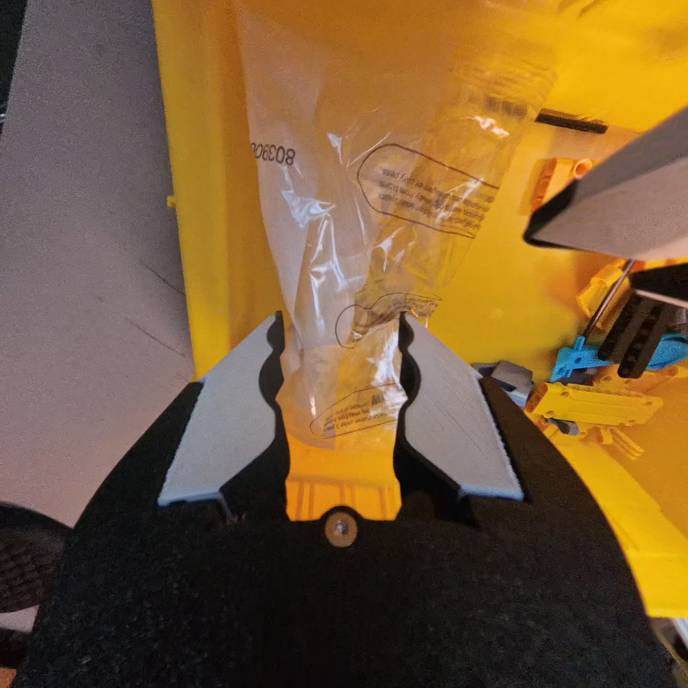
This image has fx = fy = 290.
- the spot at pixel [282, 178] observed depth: 102 mm
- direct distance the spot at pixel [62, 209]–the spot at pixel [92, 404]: 127 mm
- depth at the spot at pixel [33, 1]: 103 mm
